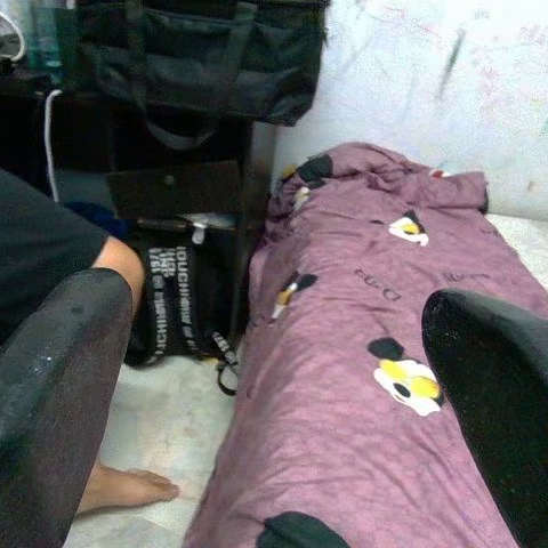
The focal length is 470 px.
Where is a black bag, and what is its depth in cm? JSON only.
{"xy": [217, 59], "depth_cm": 78.0}
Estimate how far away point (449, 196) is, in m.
1.087
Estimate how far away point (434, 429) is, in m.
0.544
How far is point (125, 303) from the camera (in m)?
0.099
